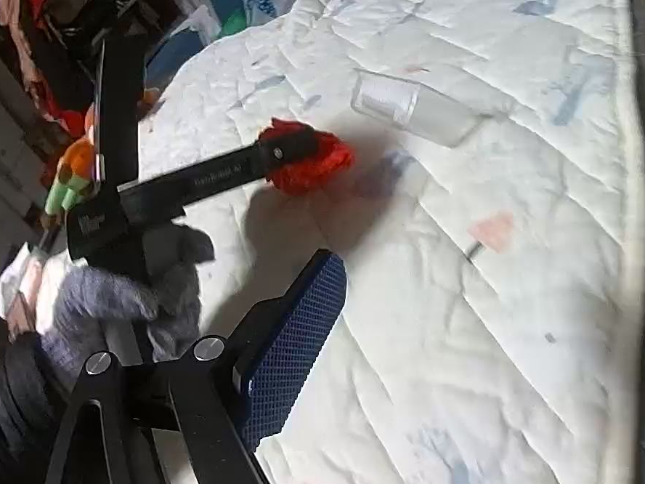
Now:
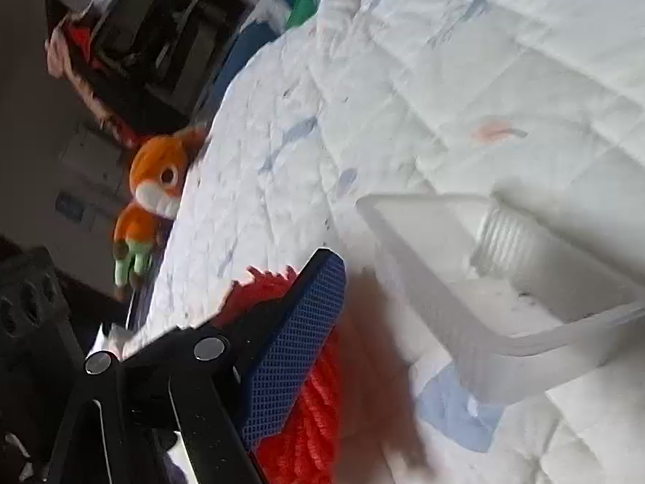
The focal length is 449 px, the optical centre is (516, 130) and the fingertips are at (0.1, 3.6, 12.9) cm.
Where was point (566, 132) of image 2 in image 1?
[449, 69]
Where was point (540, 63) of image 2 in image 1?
[440, 43]
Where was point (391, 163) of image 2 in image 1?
[346, 89]
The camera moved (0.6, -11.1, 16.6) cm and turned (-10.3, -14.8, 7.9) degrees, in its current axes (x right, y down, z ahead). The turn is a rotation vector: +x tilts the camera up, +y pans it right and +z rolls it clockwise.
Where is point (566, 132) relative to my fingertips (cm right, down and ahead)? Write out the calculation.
Same point in image 1: (449, 69)
Lens distortion: small
With the camera's turn undone = (449, 69) rotated by (10.3, 14.8, -7.9) degrees = (551, -13)
Parallax in y = -13 - 132 = -145 px
Pixels from centre = -13 - 130 = -143 px
Depth = (focal length × move down - pixels from centre × move ahead) / parallax = (449 × (-11.1) - (-143) × 16.6) / (-145) = (-4983.9 - (-2373.8)) / (-145) = -2610.1 / (-145) = 18.0 cm
Right of the camera = (x - centre x) × depth / focal length = (566 - 516) × 18.0 / 449 = 2.0 cm
Down from the camera = (y - centre y) × depth / focal length = (132 - 130) × 18.0 / 449 = 0.1 cm
From the fingertips = (right, down, depth) - fingertips = (2.0, 0.1, 18.0) - (0.1, 3.6, 12.9) = (1.9, -3.5, 5.1) cm
Would the fingertips close on that exact spot? no
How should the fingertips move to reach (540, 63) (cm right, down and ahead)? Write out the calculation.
Same point in image 1: (440, 43)
Lens distortion: small
With the camera's turn undone = (440, 43) rotated by (10.3, 14.8, -7.9) degrees = (538, -39)
Parallax in y = -39 - 63 = -102 px
Pixels from centre = -39 - 130 = -169 px
Depth = (focal length × move down - pixels from centre × move ahead) / parallax = (449 × (-11.1) - (-169) × 16.6) / (-102) = (-4983.9 - (-2805.4)) / (-102) = -2178.5 / (-102) = 21.4 cm
Right of the camera = (x - centre x) × depth / focal length = (540 - 516) × 21.4 / 449 = 1.1 cm
Down from the camera = (y - centre y) × depth / focal length = (63 - 130) × 21.4 / 449 = -3.2 cm
From the fingertips = (right, down, depth) - fingertips = (1.1, -3.2, 21.4) - (0.1, 3.6, 12.9) = (1.0, -6.8, 8.5) cm
Would the fingertips close on that exact spot? no
